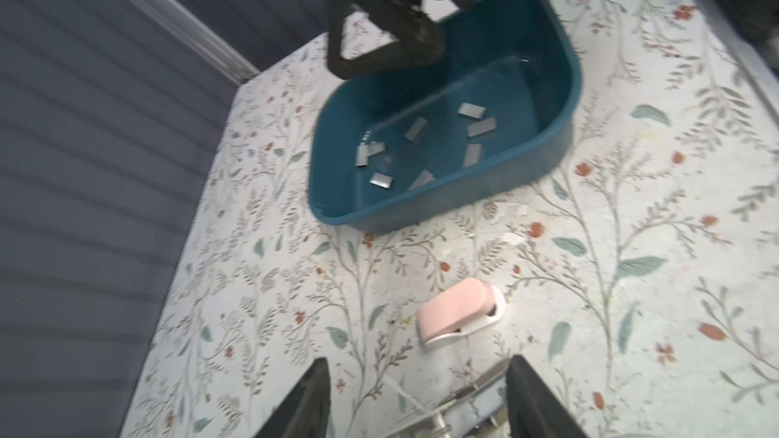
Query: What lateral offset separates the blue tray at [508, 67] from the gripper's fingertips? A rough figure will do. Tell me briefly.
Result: Maybe 10 centimetres to the right.
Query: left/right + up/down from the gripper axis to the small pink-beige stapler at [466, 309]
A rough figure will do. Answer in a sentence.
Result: To line the gripper up with the small pink-beige stapler at [466, 309] in its own frame, it should move 3 centimetres to the right and 6 centimetres down.
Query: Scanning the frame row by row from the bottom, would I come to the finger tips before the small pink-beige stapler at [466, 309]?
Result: Yes.
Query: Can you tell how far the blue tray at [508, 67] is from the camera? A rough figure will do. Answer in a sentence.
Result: The blue tray at [508, 67] sits about 31 centimetres away.
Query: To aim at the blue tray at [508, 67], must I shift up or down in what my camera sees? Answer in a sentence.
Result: The answer is up.
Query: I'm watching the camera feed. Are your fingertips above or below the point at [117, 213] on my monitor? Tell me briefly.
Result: In the image, the fingertips are below the point at [117, 213].
